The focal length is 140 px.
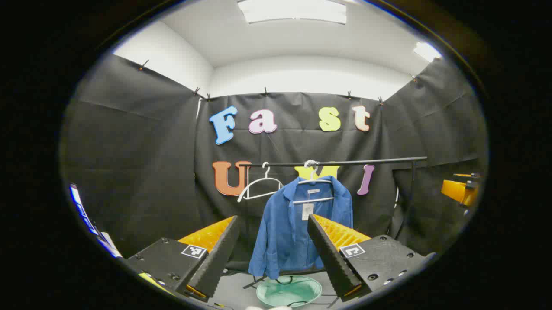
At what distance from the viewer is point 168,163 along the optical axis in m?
0.707

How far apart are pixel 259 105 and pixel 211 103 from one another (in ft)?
1.454

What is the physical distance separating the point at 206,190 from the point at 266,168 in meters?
0.500

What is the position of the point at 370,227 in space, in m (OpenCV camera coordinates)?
(0.759, 0.649, 0.769)

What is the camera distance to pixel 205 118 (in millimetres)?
1010

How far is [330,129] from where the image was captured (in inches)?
37.93

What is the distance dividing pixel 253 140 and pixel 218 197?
55.4 centimetres

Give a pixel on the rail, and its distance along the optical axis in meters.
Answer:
(337, 163), 0.463 meters

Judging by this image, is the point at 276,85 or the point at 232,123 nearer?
the point at 232,123

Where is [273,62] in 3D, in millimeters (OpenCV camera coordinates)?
(-30, -1441, 1510)

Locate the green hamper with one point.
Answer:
(289, 291)

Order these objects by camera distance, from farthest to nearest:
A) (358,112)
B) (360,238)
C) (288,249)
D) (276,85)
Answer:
1. (276,85)
2. (358,112)
3. (288,249)
4. (360,238)

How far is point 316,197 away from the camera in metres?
0.508

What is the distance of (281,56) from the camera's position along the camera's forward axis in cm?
151.8

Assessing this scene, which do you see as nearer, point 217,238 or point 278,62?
point 217,238

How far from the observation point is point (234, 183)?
3.095 ft

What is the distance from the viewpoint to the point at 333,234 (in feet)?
0.332

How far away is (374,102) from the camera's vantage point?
0.941m

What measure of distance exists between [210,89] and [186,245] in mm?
1990
